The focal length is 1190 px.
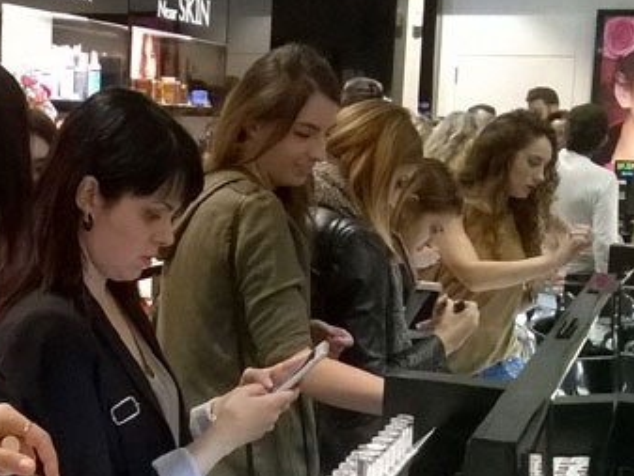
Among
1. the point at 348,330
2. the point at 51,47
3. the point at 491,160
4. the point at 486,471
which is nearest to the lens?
the point at 486,471

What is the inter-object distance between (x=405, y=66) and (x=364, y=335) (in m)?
7.89

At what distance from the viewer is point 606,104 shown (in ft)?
31.9

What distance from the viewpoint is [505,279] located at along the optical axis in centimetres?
355

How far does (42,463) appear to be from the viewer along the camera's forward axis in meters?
1.28

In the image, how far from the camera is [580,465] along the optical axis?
1863 mm

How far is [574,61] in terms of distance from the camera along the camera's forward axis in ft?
32.3

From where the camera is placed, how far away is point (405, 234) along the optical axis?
3034 mm

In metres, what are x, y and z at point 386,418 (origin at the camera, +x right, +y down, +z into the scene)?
(0.10, 0.25, 1.66)

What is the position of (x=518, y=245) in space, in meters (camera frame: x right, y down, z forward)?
(0.64, 0.03, 3.93)

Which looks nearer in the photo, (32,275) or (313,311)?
(32,275)

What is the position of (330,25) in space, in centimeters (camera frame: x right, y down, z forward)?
(10, -171, 969)

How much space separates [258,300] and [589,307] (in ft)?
1.89

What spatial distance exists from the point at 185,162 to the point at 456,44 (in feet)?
28.4

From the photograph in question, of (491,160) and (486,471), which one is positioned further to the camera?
(491,160)

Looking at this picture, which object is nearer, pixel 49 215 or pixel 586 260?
pixel 49 215

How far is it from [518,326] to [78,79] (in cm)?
270

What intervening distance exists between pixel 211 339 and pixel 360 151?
2.23ft

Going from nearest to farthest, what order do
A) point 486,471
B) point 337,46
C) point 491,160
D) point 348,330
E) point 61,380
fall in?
point 486,471 → point 61,380 → point 348,330 → point 491,160 → point 337,46

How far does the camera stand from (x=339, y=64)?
32.0ft

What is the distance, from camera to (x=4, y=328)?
5.25 feet

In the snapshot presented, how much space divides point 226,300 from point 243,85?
456 millimetres

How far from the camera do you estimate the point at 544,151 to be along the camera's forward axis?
12.7 ft
